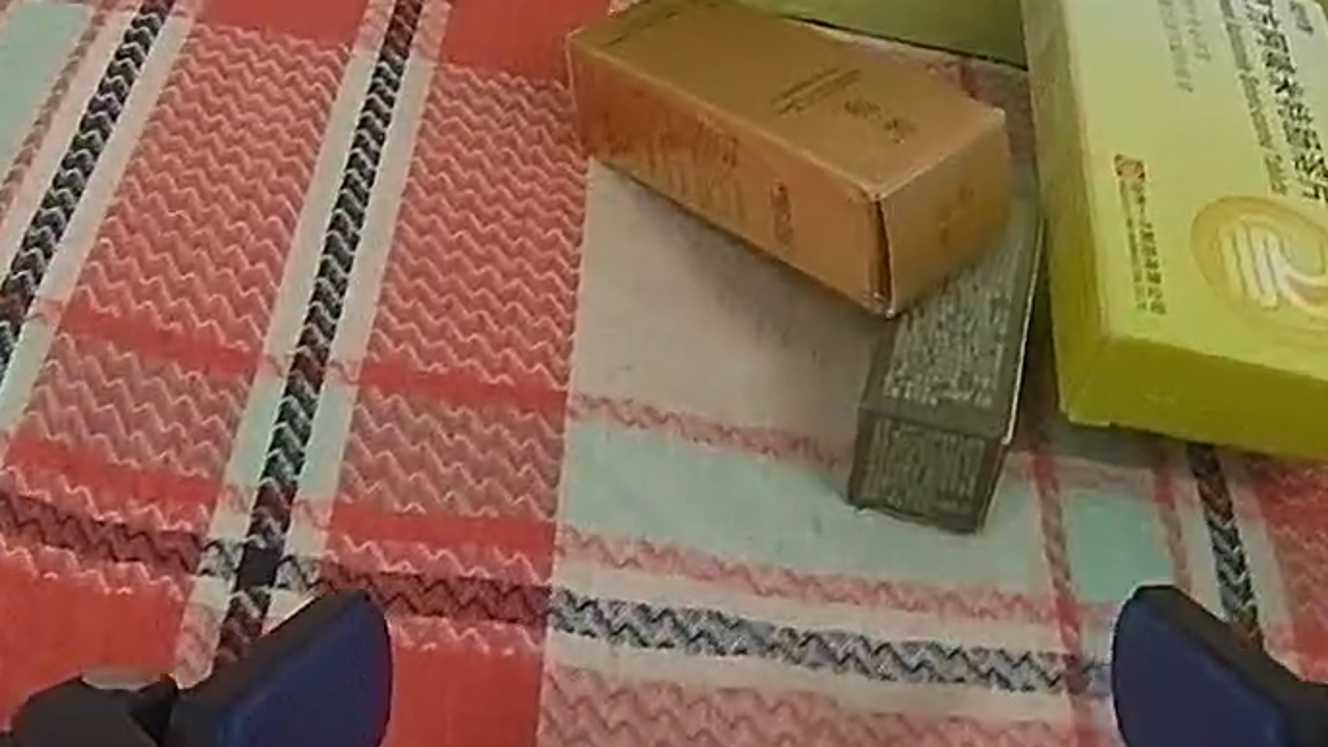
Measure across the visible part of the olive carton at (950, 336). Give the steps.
Actual size ≈ 2.2 cm
Endpoints: (890, 322), (1023, 355)
Size in the image = sqrt((1023 - 890)^2 + (355 - 322)^2) = 137 px
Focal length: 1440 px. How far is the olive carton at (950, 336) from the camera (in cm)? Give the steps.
Distance from the camera = focal length * actual size / size in the image = 1440 * 2.2 / 137 = 23.1 cm
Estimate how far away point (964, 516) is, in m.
0.22
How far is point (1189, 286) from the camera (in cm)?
22.4
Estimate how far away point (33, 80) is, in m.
0.25
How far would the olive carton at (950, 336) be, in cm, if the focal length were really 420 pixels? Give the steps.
Distance from the camera = focal length * actual size / size in the image = 420 * 2.2 / 137 = 6.7 cm
